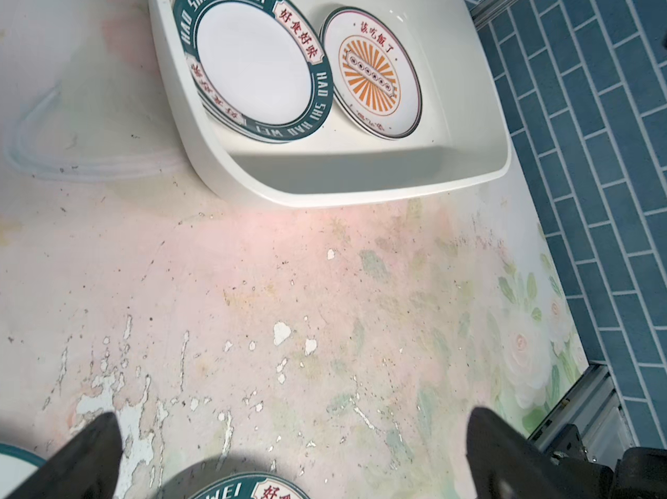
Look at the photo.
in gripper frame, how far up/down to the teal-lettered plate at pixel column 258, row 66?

You'd move 2.0 inches up.

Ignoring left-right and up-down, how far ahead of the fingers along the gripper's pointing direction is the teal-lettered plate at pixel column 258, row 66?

The teal-lettered plate at pixel column 258, row 66: 13.1 inches.

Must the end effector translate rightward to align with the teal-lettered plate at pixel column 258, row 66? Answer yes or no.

no

